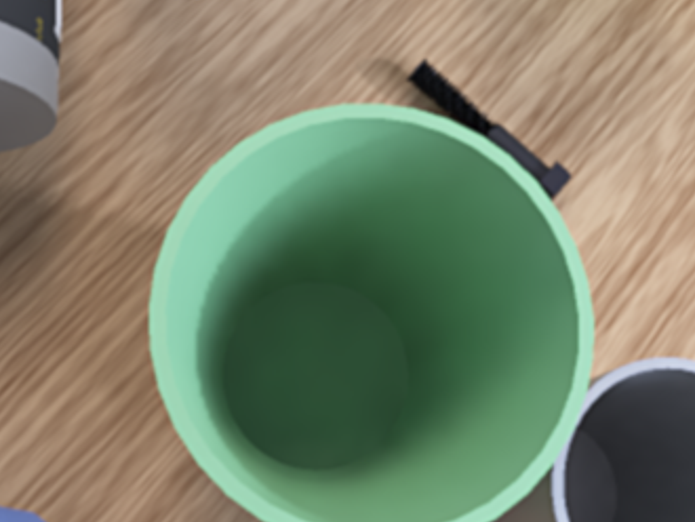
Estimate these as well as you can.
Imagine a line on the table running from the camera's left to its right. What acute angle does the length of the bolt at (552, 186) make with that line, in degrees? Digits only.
42
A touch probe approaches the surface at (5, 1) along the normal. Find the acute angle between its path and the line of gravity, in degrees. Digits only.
46
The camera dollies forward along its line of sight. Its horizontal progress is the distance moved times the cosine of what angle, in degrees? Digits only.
75
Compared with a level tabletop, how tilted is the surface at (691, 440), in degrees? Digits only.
86
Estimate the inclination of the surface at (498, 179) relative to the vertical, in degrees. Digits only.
8
